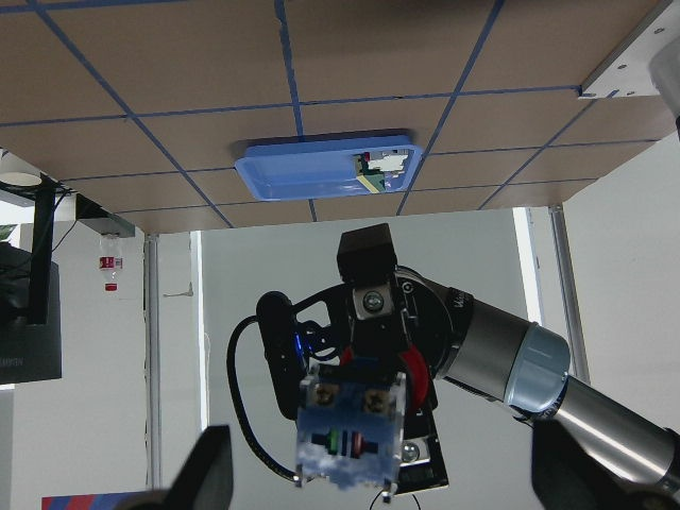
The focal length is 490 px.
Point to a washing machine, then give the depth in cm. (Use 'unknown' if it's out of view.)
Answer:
unknown
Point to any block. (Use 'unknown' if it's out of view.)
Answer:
(346, 436)
